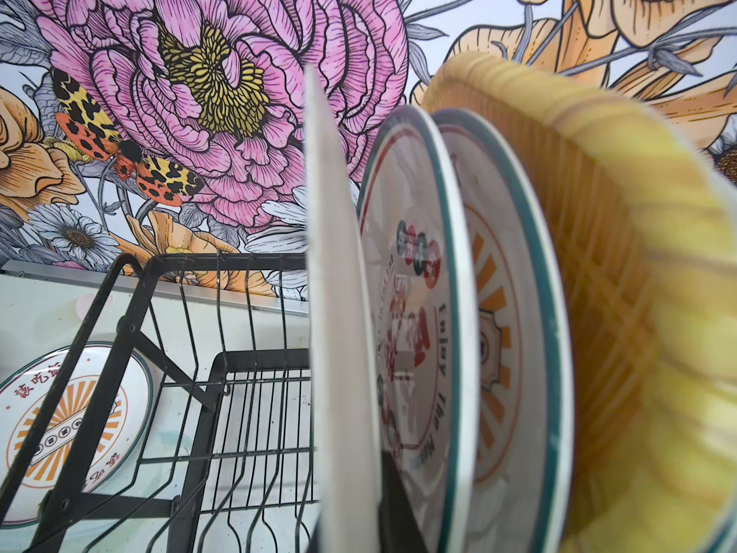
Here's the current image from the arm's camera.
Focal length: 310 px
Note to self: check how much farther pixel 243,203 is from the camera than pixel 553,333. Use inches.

13.3 inches

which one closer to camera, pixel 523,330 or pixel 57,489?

pixel 523,330

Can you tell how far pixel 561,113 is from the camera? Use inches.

2.8 inches

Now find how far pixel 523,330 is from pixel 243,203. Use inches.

15.6 inches

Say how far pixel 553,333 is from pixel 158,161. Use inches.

17.4 inches

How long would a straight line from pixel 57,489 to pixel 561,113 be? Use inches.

9.7 inches

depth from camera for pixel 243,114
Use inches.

12.6 inches

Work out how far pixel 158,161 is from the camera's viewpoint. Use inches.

14.6 inches

